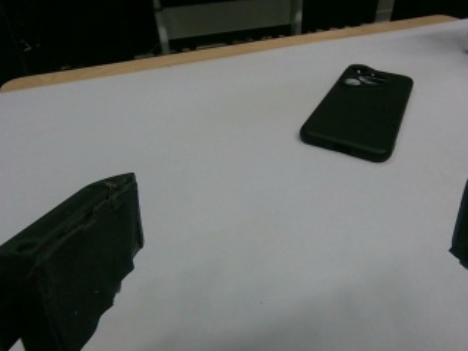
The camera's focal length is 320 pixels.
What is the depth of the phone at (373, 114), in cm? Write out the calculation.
True size: about 7.5 cm
Edge pixels: (322, 100), (401, 122)
Size in the image = sqrt((401 - 322)^2 + (122 - 100)^2) = 82 px
Depth = focal length * true size / size in the image = 320 * 7.5 / 82 = 29.3 cm
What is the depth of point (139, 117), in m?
0.303
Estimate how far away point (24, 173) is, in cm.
24.1
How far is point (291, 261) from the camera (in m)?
0.182
